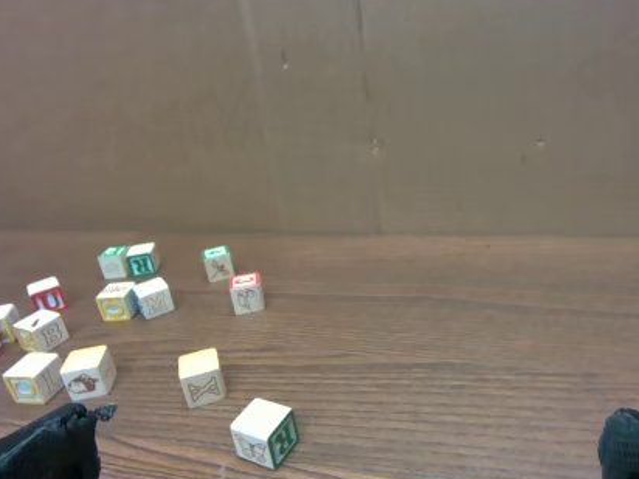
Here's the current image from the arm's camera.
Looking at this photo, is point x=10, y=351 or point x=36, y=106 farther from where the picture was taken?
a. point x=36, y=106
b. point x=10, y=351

a

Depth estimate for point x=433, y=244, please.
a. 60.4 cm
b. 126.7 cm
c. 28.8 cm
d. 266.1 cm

a

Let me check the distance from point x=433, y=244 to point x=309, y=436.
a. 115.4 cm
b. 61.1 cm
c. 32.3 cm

c

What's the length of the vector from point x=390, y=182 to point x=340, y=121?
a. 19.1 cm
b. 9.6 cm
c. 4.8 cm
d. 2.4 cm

b

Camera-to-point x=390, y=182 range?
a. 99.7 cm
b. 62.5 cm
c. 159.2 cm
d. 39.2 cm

b

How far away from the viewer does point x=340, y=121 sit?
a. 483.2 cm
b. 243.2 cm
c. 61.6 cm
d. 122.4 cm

c

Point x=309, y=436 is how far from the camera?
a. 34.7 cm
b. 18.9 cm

a

